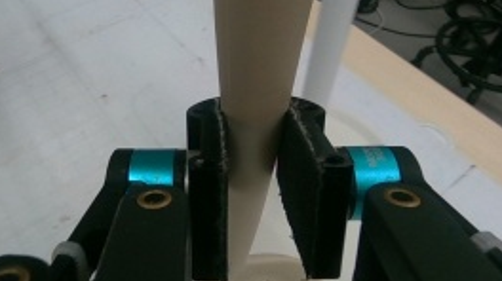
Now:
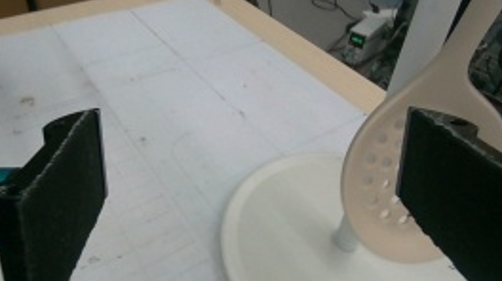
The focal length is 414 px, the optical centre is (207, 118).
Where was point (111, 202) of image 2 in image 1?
[77, 163]
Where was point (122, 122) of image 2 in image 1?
[84, 79]
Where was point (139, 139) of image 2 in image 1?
[101, 96]
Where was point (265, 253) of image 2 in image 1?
hidden
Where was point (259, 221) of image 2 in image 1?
hidden
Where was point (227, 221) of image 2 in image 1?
hidden
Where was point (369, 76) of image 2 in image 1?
out of view
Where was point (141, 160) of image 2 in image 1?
[104, 118]
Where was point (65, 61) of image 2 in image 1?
[22, 17]
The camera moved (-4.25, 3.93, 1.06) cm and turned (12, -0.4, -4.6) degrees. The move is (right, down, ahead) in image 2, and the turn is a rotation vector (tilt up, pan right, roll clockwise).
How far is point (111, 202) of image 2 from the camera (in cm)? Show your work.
In image 1: (77, 163)
Lens distortion: small
Without the rotation = (77, 163) rotated by (-12, 0.4, 4.6) degrees = (68, 243)
Parallax in x = 68 − 111 = -43 px
Pixels from centre = 68 − 207 = -139 px
Depth = (focal length × move right − pixels from centre × move ahead) / parallax = (414 × (-4.25) − (-139) × 1.06) / (-43) = (-1759.5 − (-147.34)) / (-43) = -1612.16 / (-43) = 37.5 cm
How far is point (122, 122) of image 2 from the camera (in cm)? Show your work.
In image 1: (84, 79)
Lens distortion: small
Without the rotation = (84, 79) rotated by (-12, 0.4, 4.6) degrees = (87, 156)
Parallax in x = 87 − 122 = -35 px
Pixels from centre = 87 − 207 = -120 px
Depth = (focal length × move right − pixels from centre × move ahead) / parallax = (414 × (-4.25) − (-120) × 1.06) / (-35) = (-1759.5 − (-127.2)) / (-35) = -1632.3 / (-35) = 46.6 cm
